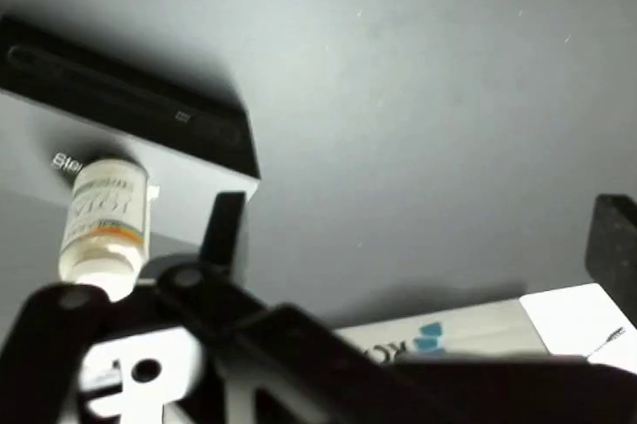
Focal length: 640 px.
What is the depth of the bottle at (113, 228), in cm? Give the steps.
True size ≈ 5.2 cm
Edges: (66, 219), (150, 235)
Size in pixels = √((150 - 66)² + (235 - 219)²) = 86 px
Distance from the camera = focal length × true size / size in pixels = 640 × 5.2 / 86 = 38.7 cm
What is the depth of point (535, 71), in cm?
56.9
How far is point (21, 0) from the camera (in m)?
0.458
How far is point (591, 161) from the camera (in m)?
0.645
